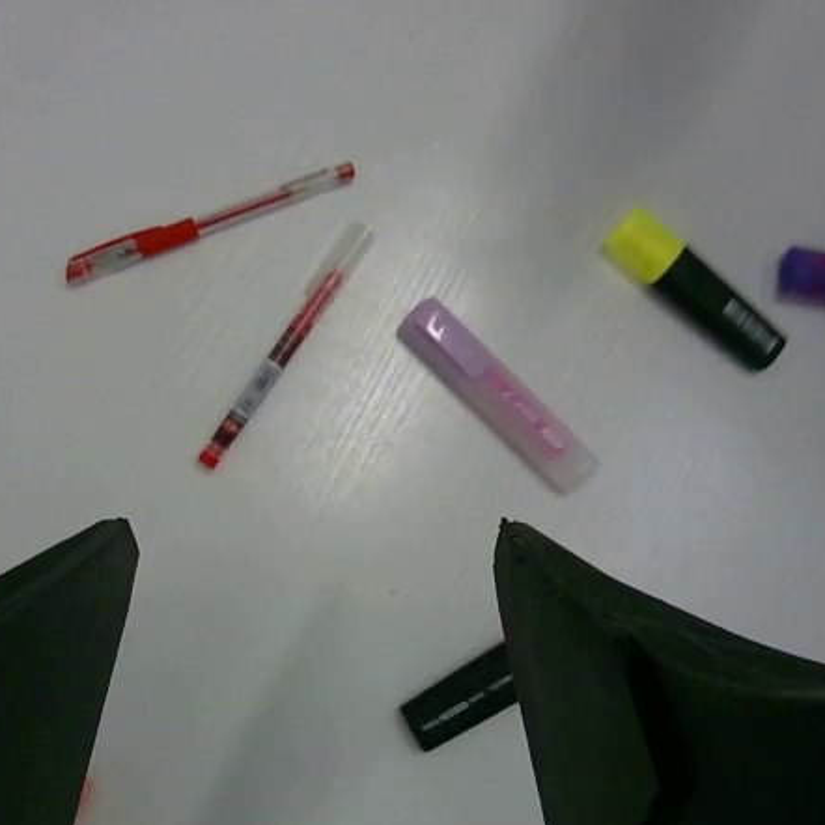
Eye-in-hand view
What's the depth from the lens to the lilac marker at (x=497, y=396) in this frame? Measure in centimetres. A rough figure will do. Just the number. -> 35
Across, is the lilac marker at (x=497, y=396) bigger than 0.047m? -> no
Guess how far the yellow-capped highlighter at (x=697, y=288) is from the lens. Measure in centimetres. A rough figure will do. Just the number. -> 36
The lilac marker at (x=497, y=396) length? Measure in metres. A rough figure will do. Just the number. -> 0.12
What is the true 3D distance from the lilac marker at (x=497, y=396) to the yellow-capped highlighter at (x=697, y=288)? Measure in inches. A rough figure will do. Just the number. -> 5
